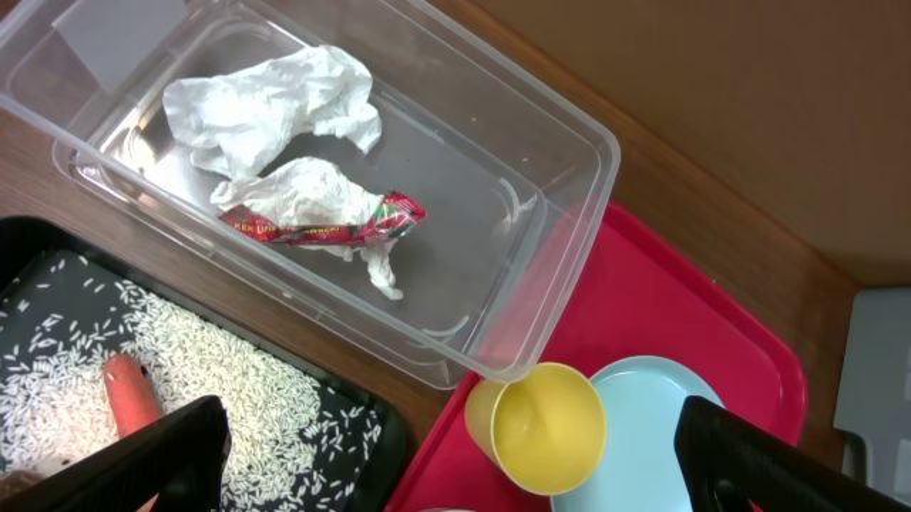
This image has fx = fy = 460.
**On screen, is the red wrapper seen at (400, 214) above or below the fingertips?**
Above

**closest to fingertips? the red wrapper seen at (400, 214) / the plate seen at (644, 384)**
red wrapper

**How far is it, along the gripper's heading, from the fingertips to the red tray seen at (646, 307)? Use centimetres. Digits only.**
28.3

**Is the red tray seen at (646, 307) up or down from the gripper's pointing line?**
down

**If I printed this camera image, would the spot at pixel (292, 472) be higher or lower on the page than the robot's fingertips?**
Lower

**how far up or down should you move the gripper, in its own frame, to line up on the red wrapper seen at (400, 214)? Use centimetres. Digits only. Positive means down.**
3.5

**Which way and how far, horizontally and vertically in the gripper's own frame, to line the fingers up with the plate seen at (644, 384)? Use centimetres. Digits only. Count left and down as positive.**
[-16.2, 20.0]

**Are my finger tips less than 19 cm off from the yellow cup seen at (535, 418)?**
No

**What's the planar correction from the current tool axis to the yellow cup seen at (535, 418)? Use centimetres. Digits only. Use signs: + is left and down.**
[-5.6, 17.2]

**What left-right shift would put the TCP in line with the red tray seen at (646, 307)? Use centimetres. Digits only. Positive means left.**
-17.2

